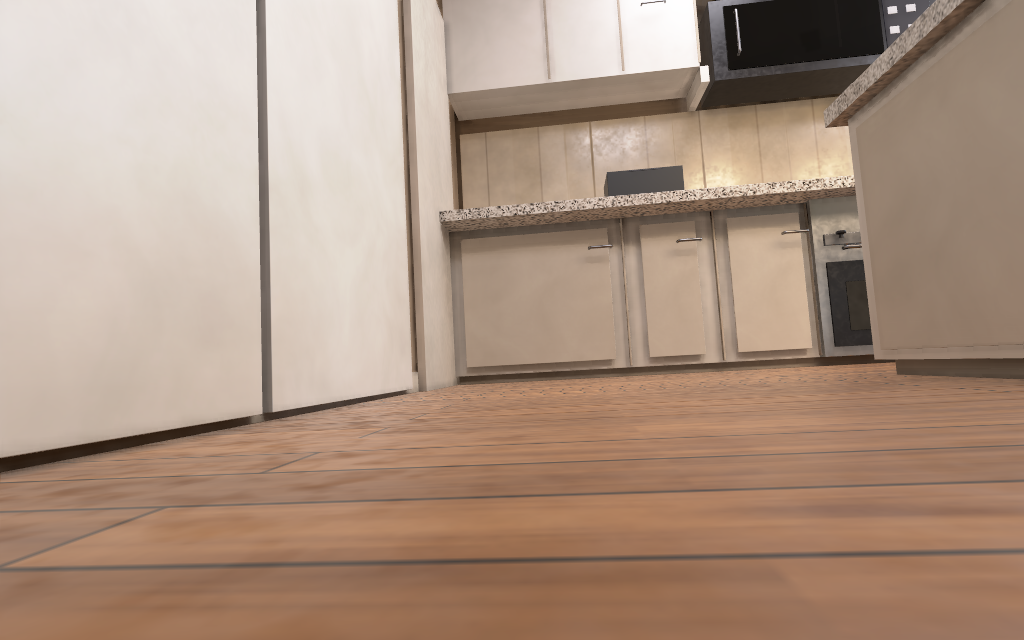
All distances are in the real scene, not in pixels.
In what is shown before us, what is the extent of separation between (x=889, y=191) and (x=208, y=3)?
6.014 feet

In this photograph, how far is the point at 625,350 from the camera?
299.6 cm

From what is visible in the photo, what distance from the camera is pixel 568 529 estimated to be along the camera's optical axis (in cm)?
30.9

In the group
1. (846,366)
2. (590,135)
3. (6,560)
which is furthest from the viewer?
(590,135)

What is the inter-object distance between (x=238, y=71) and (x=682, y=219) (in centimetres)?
241.9

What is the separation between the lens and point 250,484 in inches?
19.47

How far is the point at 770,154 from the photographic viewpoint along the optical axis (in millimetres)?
3506

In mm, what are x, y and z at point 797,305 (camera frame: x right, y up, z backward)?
(1533, 78, -2881)

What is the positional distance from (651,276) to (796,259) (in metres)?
0.77

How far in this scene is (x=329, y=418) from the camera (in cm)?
121.0

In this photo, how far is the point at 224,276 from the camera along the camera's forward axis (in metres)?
1.07

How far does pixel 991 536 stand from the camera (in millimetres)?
261

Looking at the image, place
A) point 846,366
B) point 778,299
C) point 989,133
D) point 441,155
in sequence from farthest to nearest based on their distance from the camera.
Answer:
point 441,155 > point 778,299 > point 846,366 > point 989,133

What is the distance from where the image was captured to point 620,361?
299.4 cm

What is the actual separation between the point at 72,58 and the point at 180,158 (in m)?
0.22

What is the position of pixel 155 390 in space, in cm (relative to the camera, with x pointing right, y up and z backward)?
(-58.2, -11.5, -87.6)

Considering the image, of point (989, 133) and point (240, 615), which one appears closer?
point (240, 615)

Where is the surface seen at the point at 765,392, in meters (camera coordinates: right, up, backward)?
(0.596, -0.170, -1.261)

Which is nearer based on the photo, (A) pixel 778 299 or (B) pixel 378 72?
(B) pixel 378 72

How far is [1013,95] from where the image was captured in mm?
1150

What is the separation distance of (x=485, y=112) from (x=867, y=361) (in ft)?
9.06

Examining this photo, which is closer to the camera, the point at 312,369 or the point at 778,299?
the point at 312,369

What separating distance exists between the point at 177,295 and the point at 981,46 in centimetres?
178.2
